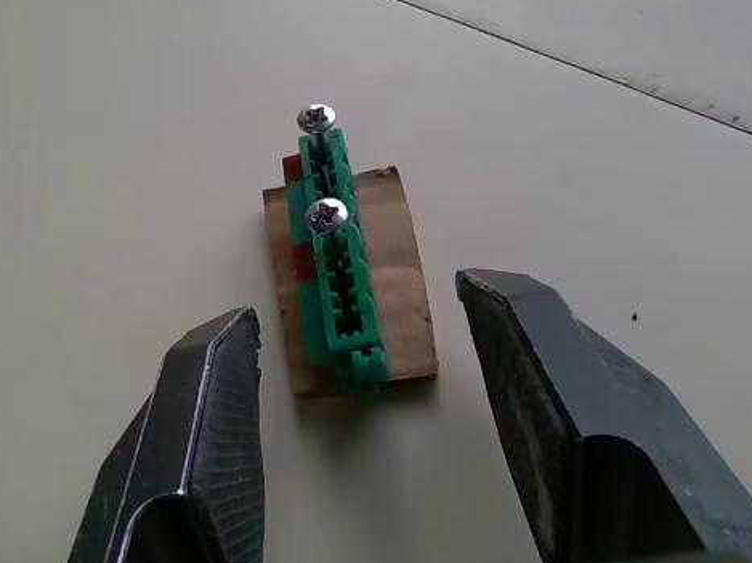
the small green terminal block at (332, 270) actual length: 4.3 centimeters
